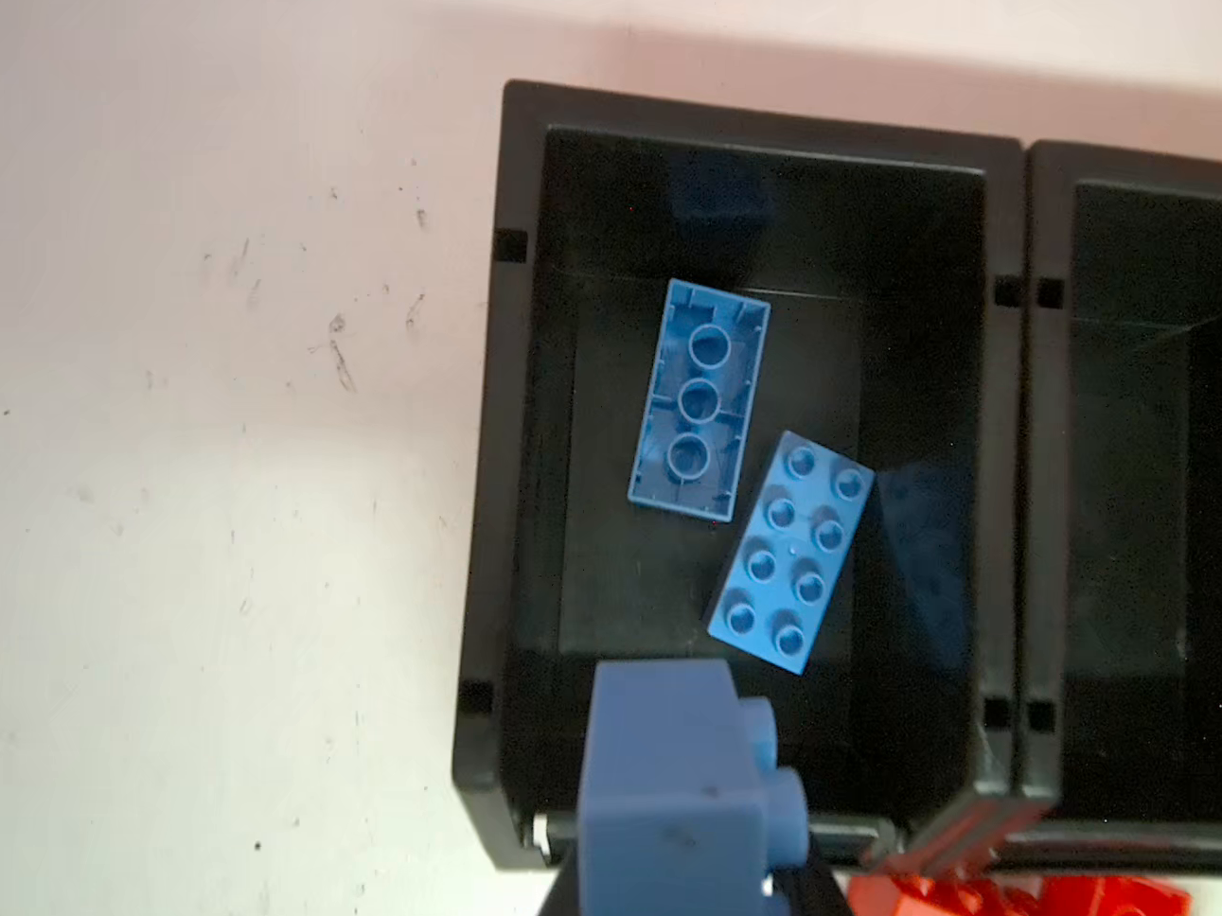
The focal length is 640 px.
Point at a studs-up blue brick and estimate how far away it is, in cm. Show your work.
Pixel: (790, 553)
Opposite edges: (753, 655), (830, 450)
Apparent span = √((830 - 753)² + (655 - 450)²) = 219 px
True span ≈ 6.4 cm
Depth = focal length · true span / apparent span = 640 · 6.4 / 219 = 18.7 cm
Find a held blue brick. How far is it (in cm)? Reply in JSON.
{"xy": [666, 803], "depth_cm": 7.1}
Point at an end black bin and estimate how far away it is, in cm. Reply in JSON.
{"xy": [486, 487], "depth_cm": 13.5}
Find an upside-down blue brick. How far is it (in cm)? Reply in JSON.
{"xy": [699, 400], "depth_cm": 19.8}
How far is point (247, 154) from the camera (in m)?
0.21
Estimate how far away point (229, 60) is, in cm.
21.2
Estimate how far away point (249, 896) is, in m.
0.20
